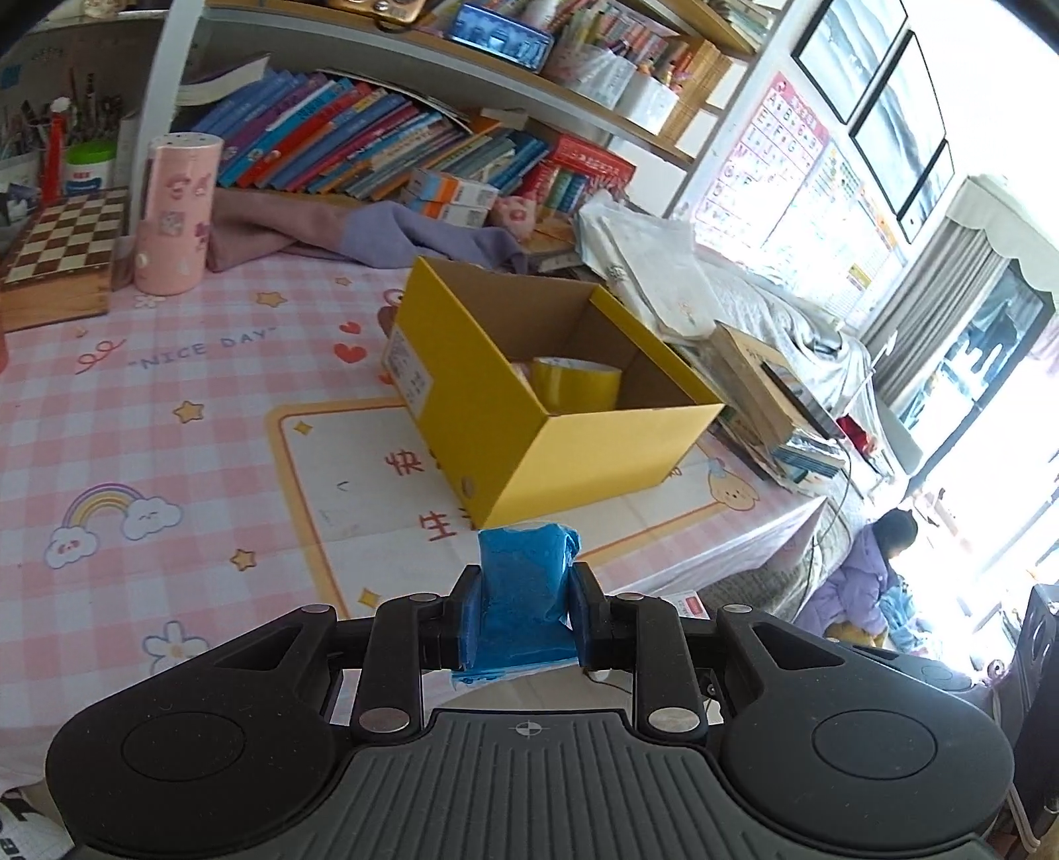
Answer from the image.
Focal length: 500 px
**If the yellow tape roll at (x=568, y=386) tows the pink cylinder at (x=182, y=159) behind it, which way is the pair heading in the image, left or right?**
right

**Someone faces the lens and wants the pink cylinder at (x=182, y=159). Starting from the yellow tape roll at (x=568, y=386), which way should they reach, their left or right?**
right

